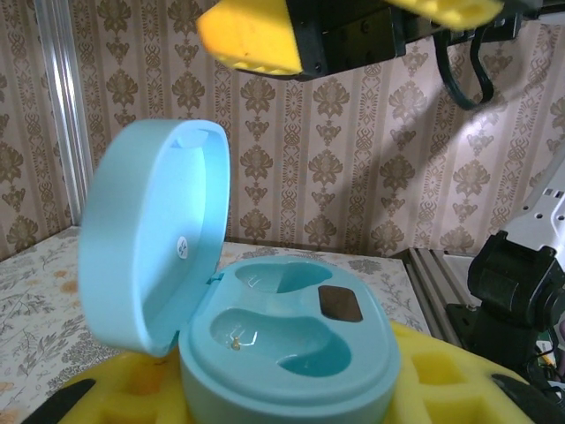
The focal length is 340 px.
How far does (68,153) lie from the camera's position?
725 mm

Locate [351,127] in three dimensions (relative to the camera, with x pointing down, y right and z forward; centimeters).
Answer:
(-16.2, 12.7, 65.7)

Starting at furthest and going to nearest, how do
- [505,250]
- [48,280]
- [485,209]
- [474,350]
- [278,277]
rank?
[485,209] > [48,280] > [474,350] > [505,250] > [278,277]

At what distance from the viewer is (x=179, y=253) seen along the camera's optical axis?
83 mm

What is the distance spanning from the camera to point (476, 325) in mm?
418

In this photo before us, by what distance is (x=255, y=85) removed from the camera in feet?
2.155

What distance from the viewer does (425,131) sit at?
0.641m

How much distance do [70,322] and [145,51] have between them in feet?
1.665

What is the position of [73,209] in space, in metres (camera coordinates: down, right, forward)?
(-0.006, -0.476, 0.766)

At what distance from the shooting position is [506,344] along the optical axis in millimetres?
386

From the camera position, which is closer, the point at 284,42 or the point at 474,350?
the point at 284,42

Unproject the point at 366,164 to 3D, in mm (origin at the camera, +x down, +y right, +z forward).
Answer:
(-94, 160, 676)

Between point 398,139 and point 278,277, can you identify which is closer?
point 278,277

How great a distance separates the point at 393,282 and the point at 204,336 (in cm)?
57.5

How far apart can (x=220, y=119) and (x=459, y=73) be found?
17.80 inches

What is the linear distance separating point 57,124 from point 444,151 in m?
0.777

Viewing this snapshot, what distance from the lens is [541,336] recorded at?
0.455 metres

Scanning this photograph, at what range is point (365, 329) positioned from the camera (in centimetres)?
6.4

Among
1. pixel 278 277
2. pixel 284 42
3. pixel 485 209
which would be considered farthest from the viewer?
pixel 485 209

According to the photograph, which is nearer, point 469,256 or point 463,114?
point 463,114

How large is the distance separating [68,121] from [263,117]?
411mm

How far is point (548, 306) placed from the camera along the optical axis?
13.38 inches

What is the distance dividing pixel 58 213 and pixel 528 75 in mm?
951
